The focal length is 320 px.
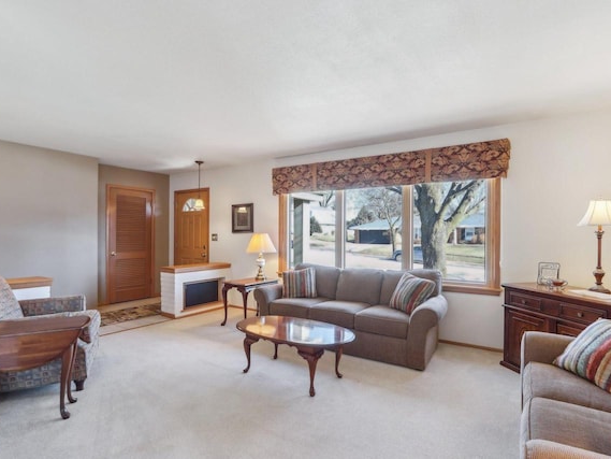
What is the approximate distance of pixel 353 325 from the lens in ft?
11.3

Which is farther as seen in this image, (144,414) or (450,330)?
(450,330)

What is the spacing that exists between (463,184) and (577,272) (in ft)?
4.70

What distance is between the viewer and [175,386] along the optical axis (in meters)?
2.76

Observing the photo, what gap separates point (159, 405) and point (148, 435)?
1.23 feet

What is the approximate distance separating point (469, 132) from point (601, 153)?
120cm

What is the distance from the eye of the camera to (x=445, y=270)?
3968 mm

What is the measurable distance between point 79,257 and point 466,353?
5625 mm

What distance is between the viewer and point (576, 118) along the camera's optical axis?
3.18 meters

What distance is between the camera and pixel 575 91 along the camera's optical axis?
268 cm

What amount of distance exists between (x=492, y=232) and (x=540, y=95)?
1489 millimetres

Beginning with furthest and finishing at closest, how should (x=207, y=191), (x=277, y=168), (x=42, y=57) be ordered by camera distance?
(x=207, y=191), (x=277, y=168), (x=42, y=57)

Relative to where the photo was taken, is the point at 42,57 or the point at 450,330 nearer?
the point at 42,57

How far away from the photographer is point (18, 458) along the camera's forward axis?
1.89 meters

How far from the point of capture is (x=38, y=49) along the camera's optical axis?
2.15m

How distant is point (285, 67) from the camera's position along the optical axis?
7.58 feet

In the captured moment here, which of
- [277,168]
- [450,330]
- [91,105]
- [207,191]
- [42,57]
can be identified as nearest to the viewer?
[42,57]

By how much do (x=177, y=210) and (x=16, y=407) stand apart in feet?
15.2

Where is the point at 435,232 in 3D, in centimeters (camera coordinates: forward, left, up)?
(403, -162, -4)

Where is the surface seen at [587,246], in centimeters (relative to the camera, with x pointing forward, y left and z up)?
(315, -277, -17)

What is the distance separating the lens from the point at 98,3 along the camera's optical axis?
169cm

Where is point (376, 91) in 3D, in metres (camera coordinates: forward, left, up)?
(2.73, -0.60, 1.16)
